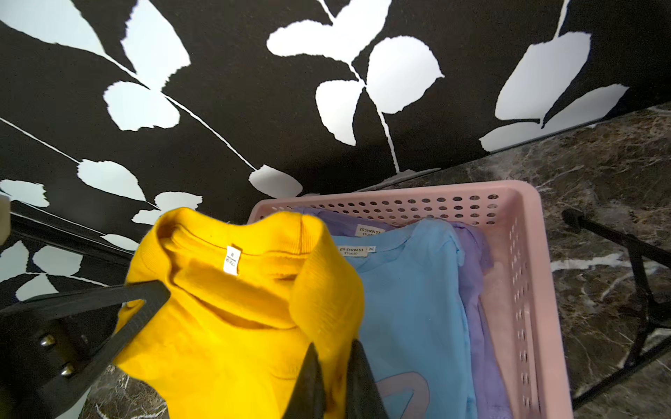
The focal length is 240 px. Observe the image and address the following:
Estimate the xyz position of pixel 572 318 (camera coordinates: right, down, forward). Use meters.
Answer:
(0.214, 0.086, 0.209)

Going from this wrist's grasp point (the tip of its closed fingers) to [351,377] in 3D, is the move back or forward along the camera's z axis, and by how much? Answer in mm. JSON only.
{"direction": "back", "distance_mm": 24}

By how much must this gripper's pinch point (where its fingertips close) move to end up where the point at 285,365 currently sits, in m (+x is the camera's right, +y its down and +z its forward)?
(-0.026, 0.025, 0.032)

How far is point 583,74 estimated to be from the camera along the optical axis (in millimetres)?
234

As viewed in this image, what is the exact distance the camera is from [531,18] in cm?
19.8

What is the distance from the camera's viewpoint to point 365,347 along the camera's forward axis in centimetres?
22.6

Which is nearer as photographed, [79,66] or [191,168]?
[79,66]

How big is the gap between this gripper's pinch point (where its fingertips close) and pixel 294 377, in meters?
0.045

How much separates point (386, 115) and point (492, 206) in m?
0.146

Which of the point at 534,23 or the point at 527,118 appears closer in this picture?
the point at 534,23

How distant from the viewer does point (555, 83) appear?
0.242 m

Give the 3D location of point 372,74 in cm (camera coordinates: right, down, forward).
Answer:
(4.1, -13.3, 23.9)

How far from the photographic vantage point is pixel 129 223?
50.0 cm

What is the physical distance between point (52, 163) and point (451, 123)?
574 mm

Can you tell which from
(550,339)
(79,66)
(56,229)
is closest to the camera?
(550,339)

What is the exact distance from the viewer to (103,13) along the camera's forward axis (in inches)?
8.06

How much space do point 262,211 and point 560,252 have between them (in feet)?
1.146

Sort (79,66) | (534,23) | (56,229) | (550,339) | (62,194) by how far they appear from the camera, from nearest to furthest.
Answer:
(550,339) → (534,23) → (79,66) → (62,194) → (56,229)

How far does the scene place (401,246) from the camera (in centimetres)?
27.2

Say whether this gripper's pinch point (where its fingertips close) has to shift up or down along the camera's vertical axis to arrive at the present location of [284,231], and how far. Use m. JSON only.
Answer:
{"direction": "up", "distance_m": 0.041}

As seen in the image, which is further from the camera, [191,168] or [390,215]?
[191,168]

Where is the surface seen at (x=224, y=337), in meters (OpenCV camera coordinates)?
(-0.067, 0.072, 0.147)

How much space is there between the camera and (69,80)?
0.255m

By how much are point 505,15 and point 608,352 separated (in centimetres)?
27.3

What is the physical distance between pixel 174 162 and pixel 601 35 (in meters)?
0.503

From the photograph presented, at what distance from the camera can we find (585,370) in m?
0.192

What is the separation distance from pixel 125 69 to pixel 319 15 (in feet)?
0.685
